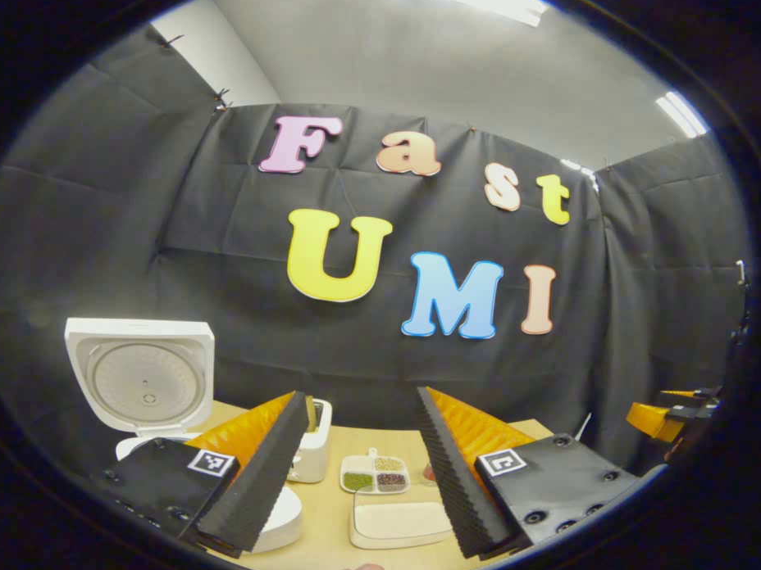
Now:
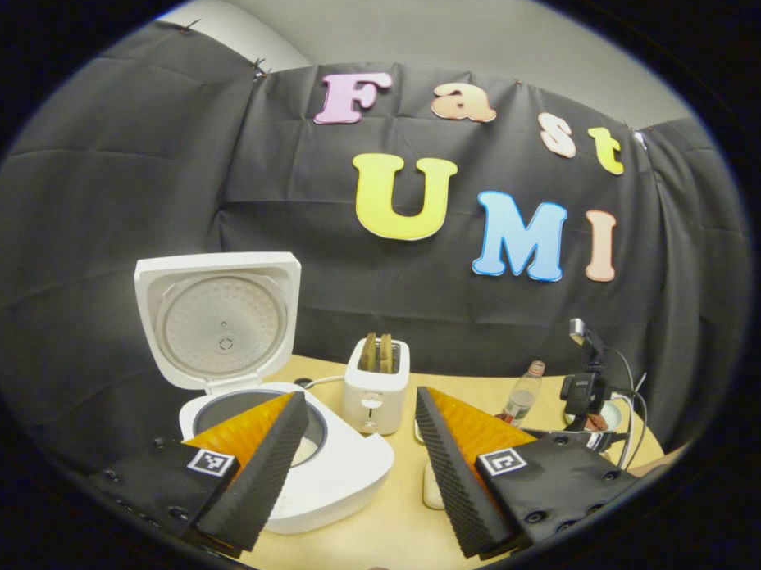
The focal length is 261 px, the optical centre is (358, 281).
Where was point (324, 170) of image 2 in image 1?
[260, 223]
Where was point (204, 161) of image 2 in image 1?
[150, 201]
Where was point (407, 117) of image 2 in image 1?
[350, 170]
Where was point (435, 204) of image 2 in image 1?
[367, 265]
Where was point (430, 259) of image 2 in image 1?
[359, 319]
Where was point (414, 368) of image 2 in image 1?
[339, 424]
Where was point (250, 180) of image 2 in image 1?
[189, 226]
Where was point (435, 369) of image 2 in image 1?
[361, 424]
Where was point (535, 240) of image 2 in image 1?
[467, 300]
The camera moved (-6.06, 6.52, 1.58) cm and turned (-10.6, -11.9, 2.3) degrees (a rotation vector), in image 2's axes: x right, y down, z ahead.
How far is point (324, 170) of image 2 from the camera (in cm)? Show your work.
Match in image 1: (260, 223)
Lens distortion: too large to triangulate
Depth by eye ≈ 90.0 cm
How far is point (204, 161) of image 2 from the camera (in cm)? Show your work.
Match in image 1: (150, 201)
Lens distortion: too large to triangulate
Depth by eye ≈ 78.0 cm
